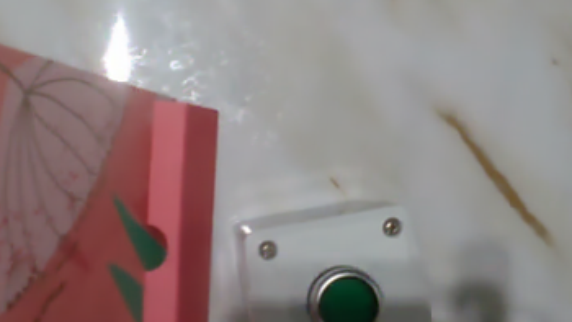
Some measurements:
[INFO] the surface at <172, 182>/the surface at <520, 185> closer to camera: surface at <172, 182>
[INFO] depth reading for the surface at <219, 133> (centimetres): 37
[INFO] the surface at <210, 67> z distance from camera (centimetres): 37
